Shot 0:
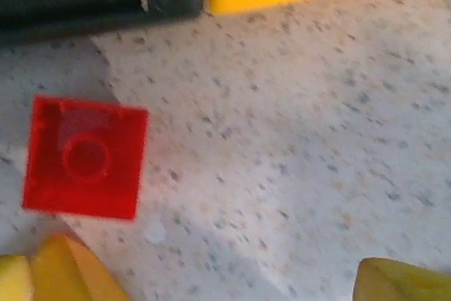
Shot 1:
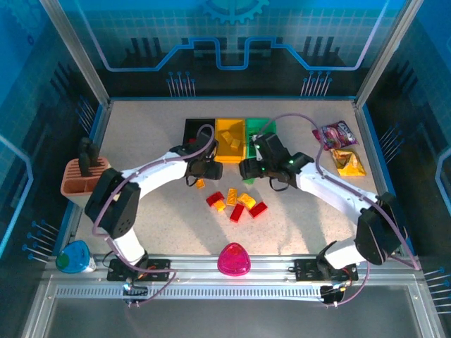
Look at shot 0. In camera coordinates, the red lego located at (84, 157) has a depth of 13.0 centimetres.
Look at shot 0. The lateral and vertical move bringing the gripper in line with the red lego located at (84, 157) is 3.0 centimetres left and 0.3 centimetres up.
